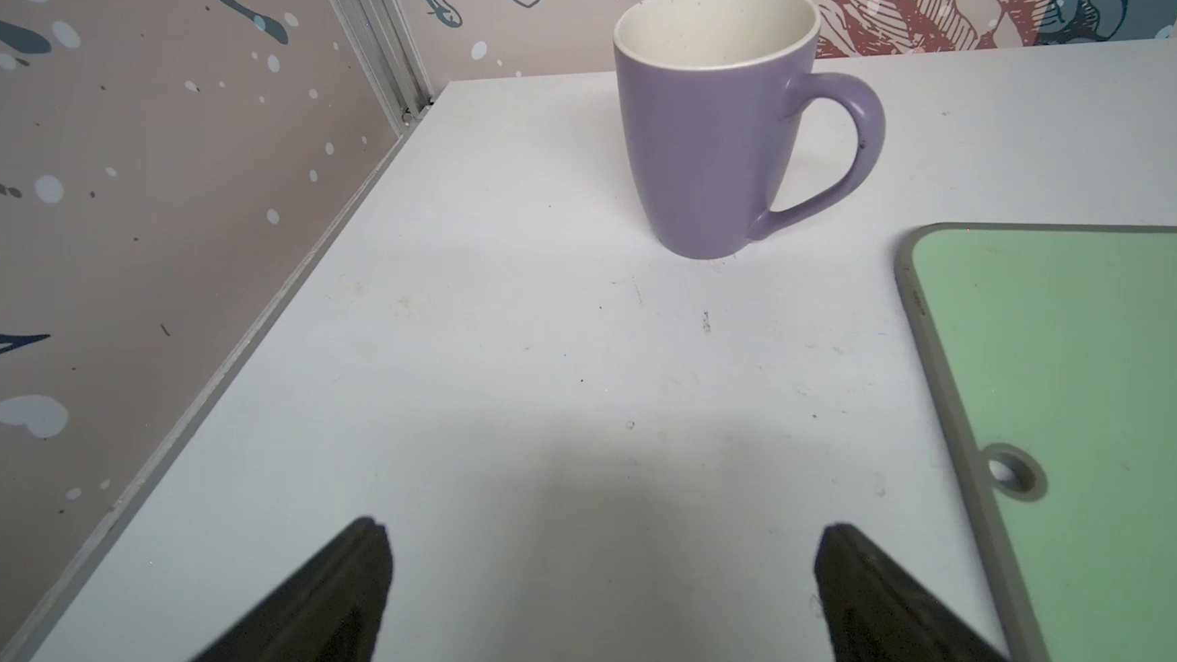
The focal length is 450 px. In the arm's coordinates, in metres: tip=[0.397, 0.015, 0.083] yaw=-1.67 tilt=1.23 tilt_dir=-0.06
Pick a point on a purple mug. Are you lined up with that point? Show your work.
Purple mug: pixel (715, 48)
Spot straight below the gripper: (636, 614)
Offset right in the picture ≈ 0.055 m
Offset up in the picture ≈ 0.202 m
Picture right, in the arm's axes = (cos(yaw), sin(yaw)) = (cos(-1.67), sin(-1.67)) = (-0.099, -0.995)
Picture up, in the arm's axes = (-sin(yaw), cos(yaw)) = (0.995, -0.099)
Move = offset right × picture right + offset up × picture up = 0.055 × (-0.099, -0.995) + 0.202 × (0.995, -0.099) = (0.196, -0.075) m
New position = tip + move = (0.397, 0.015) + (0.196, -0.075) = (0.593, -0.060) m
Distance to move = √(0.196² + (-0.075)²) = 0.210 m
Lined up (within 0.02 m)? 0.210 ≥ 0.02, so no
